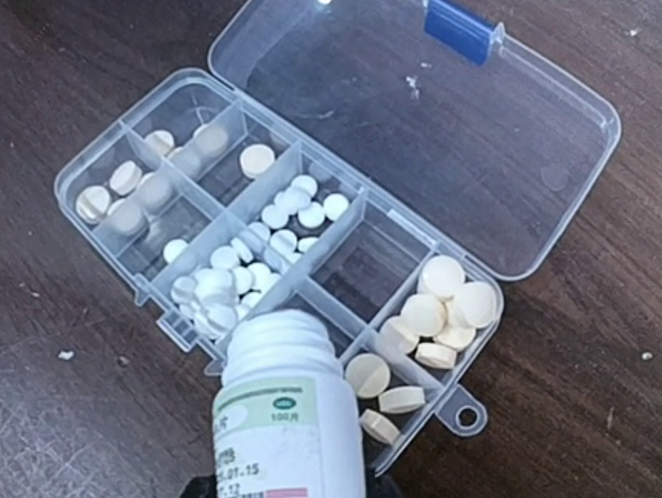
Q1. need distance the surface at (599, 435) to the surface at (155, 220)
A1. About 150 mm apart.

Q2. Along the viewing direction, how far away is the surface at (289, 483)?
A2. Close to 78 mm.

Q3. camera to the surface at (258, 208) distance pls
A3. Somewhere near 155 mm.

